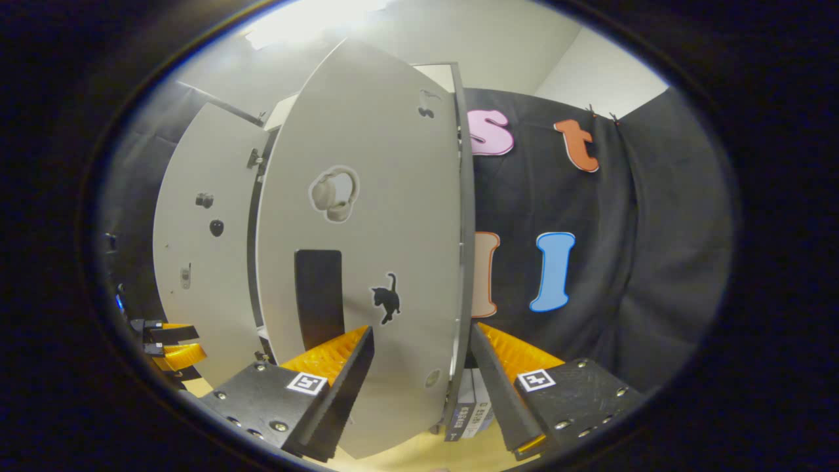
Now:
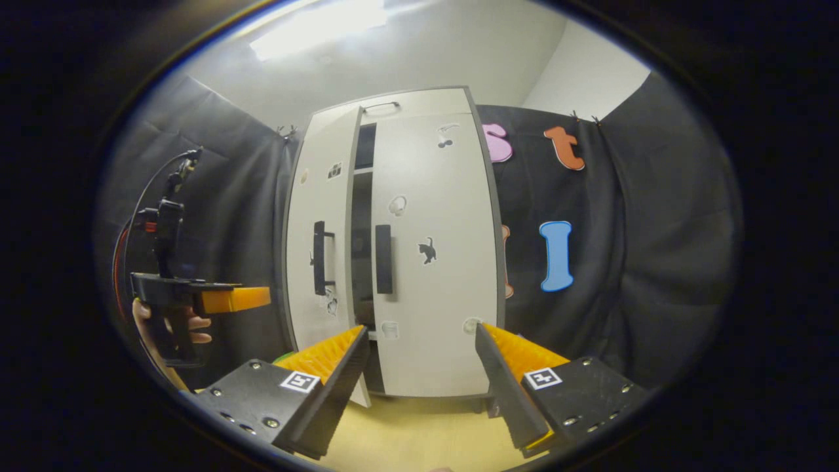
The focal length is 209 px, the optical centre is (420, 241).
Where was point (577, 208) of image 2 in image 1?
[584, 217]
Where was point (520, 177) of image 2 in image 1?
[519, 175]
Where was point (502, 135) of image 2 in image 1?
[503, 124]
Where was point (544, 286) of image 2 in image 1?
[533, 305]
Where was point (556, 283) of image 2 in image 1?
[548, 303]
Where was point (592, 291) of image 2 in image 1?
[586, 314]
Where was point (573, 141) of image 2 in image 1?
[587, 138]
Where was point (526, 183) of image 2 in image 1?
[527, 182]
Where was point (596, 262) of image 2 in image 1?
[596, 282]
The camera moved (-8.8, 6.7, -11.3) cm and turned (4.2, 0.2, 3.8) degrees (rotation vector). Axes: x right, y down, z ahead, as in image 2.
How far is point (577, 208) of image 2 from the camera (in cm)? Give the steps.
In image 1: (584, 217)
Lens distortion: too large to triangulate
Estimated depth ~ 69.2 cm
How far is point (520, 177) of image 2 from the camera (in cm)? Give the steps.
In image 1: (519, 175)
Lens distortion: too large to triangulate
Estimated depth ~ 73.9 cm
